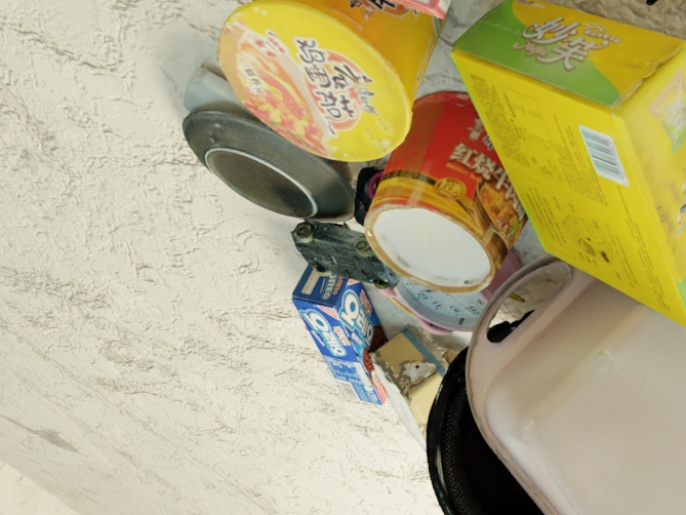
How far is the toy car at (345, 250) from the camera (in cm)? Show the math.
Endpoints: (296, 249), (397, 275)
Physical size ≈ 9.4 cm
Apparent size = √((397 − 296)² + (275 − 249)²) = 104 px
Focal length ≈ 940 px
Distance from the camera = focal length × physical size / apparent size = 940 × 9.4 / 104 = 85.0 cm
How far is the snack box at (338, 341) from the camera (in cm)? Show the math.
Endpoints: (308, 266), (382, 405)
Physical size ≈ 17.6 cm
Apparent size = √((382 − 308)² + (405 − 266)²) = 157 px
Distance from the camera = focal length × physical size / apparent size = 940 × 17.6 / 157 = 105.4 cm
